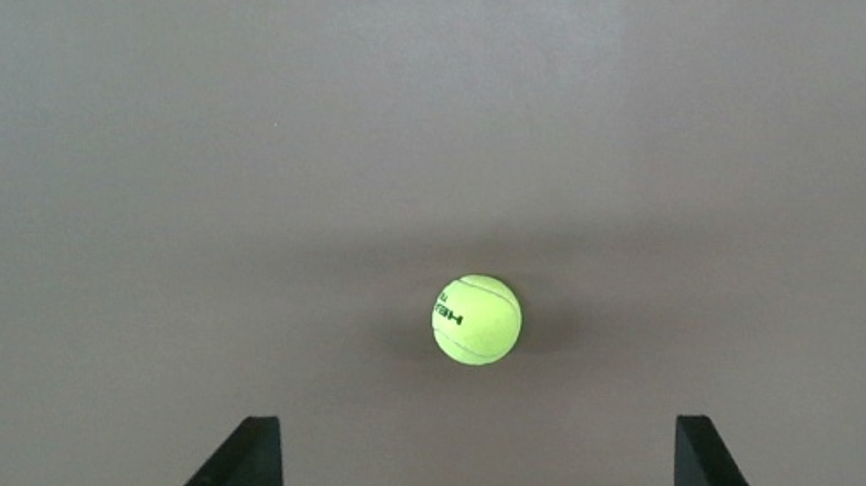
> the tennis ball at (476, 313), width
63 mm
